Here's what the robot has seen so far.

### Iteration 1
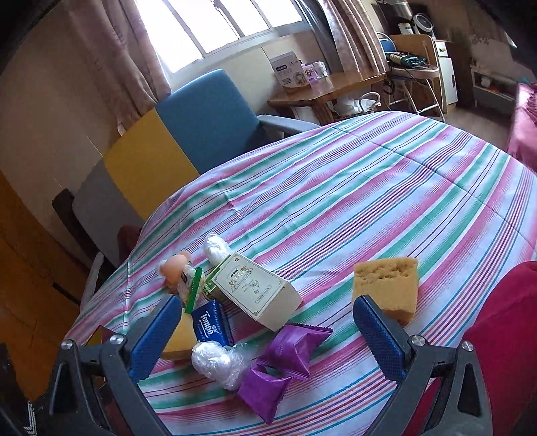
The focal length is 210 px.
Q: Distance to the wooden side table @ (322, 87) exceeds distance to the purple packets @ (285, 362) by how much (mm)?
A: 632 mm.

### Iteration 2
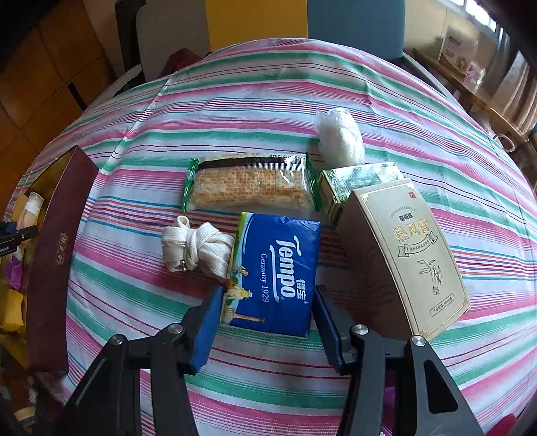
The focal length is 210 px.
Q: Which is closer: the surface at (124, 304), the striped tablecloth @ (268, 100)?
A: Looks like the surface at (124, 304).
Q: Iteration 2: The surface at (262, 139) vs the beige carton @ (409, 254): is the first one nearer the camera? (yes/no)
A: No
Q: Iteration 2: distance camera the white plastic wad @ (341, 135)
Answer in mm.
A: The white plastic wad @ (341, 135) sits about 154 mm away.

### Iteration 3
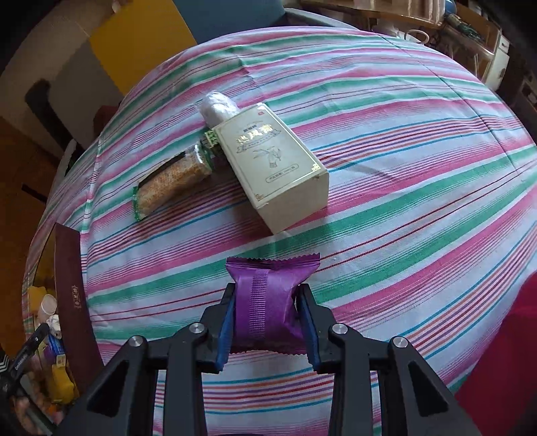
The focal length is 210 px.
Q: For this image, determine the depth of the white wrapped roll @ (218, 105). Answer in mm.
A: Looks like 198 mm.
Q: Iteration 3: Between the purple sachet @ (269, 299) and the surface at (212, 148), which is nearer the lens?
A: The closer one is the purple sachet @ (269, 299).
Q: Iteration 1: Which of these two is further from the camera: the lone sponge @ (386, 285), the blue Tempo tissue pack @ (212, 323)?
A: Farther: the blue Tempo tissue pack
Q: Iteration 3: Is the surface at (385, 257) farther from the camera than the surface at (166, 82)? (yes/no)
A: No
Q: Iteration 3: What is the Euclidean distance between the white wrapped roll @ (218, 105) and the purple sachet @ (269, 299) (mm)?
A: The distance is about 212 mm.
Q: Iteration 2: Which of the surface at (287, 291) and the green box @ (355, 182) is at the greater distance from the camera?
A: The green box @ (355, 182) is further.
